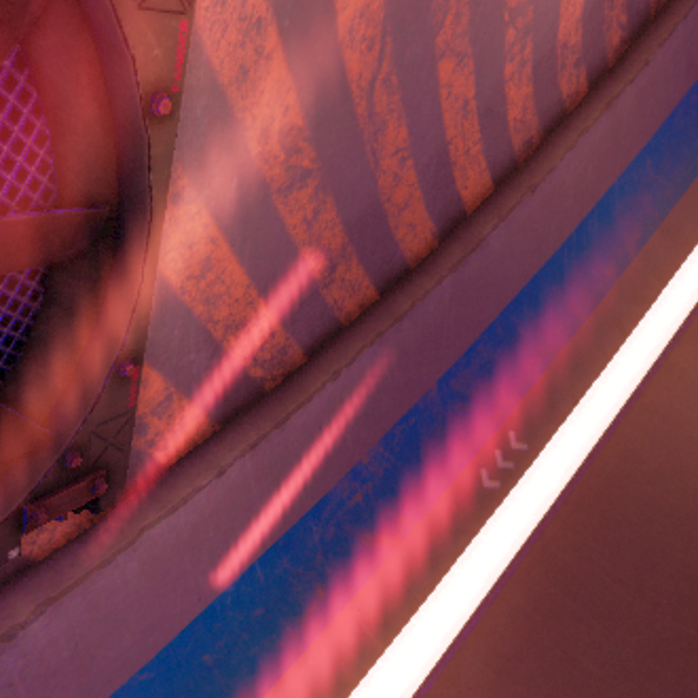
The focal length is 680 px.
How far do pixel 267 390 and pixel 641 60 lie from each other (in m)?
11.0

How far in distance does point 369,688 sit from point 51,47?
9.11 metres

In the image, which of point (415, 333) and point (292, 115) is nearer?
point (292, 115)

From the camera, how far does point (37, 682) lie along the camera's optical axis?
6.29 metres

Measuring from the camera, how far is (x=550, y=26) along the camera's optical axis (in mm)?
12697

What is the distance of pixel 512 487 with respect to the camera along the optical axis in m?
12.2

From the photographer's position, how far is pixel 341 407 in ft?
32.9

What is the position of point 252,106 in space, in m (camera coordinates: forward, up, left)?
(7.26, 2.42, 1.04)

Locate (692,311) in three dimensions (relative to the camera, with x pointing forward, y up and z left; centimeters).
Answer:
(1583, 62, -718)

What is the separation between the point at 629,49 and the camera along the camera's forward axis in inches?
612

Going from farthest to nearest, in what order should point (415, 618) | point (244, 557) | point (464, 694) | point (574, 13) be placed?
point (574, 13) > point (415, 618) > point (464, 694) > point (244, 557)

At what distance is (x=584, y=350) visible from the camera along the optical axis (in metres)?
14.3

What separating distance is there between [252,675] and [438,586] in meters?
3.88

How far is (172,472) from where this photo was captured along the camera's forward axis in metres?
8.04

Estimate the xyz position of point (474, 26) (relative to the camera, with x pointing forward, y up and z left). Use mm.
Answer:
(10530, 4397, -1644)

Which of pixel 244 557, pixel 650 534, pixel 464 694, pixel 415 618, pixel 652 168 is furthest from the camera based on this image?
pixel 652 168

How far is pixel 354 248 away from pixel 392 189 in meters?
1.07

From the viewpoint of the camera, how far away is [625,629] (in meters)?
10.9

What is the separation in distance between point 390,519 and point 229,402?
365 cm

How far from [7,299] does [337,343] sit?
229 inches

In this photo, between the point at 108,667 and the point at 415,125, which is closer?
the point at 108,667

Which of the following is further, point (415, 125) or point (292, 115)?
point (415, 125)

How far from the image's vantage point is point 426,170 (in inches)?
439
